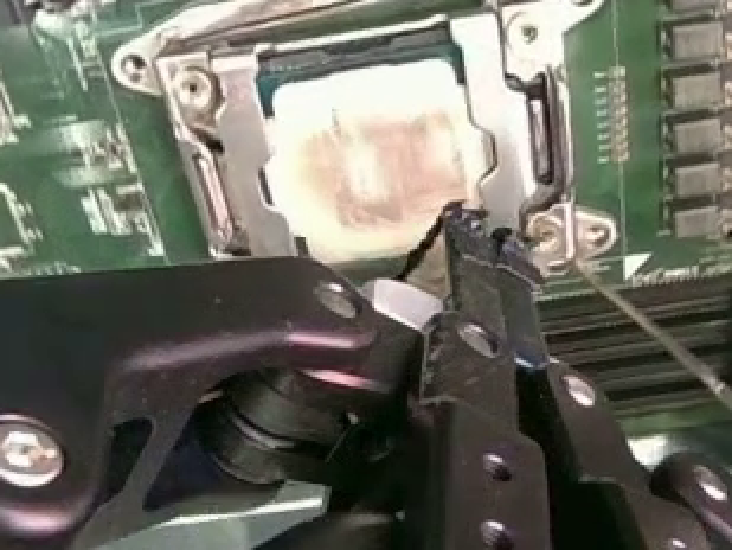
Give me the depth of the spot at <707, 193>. About 21.0 cm
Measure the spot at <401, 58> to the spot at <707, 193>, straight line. About 7.6 cm
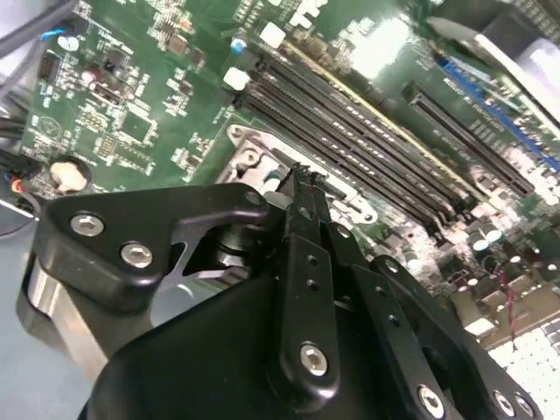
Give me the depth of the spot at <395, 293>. About 10.8 cm
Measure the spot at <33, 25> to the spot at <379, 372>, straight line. About 16.5 cm
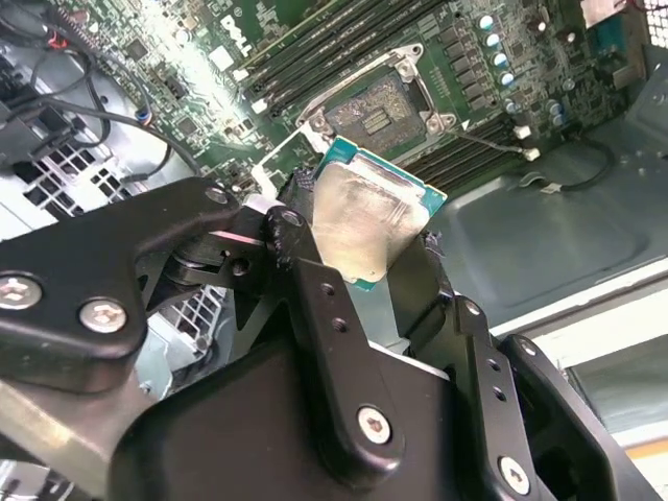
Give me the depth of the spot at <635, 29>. About 24.7 cm
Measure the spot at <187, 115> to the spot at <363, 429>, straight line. About 29.6 cm
